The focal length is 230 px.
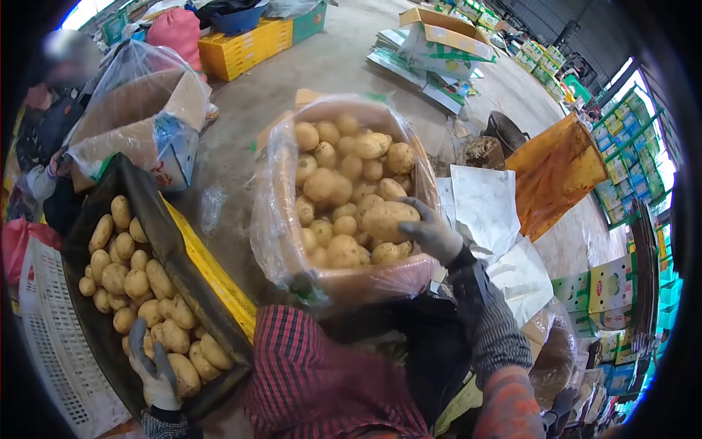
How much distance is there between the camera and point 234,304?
0.482 m

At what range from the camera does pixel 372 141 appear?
1.830 ft

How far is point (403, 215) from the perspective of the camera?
358 mm

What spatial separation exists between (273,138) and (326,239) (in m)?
0.290

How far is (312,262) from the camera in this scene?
21.69 inches

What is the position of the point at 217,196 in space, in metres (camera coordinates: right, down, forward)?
(-0.496, -0.102, 0.767)

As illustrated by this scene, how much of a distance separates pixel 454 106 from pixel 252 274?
156.7cm

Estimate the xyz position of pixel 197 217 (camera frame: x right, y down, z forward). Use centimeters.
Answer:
(-59.6, -1.9, 77.0)

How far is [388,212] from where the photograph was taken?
361 millimetres

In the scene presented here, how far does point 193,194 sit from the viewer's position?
772 millimetres

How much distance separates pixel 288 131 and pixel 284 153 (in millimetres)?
72

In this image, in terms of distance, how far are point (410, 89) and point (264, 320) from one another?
4.754 ft

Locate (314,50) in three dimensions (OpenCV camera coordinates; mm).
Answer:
(-212, -1172, 1199)

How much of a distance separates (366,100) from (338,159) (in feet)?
0.670

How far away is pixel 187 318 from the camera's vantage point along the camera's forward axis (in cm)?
31.9

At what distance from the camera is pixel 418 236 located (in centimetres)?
35.7

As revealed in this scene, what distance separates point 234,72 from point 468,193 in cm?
135.6

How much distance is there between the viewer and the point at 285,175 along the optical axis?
48.2 cm
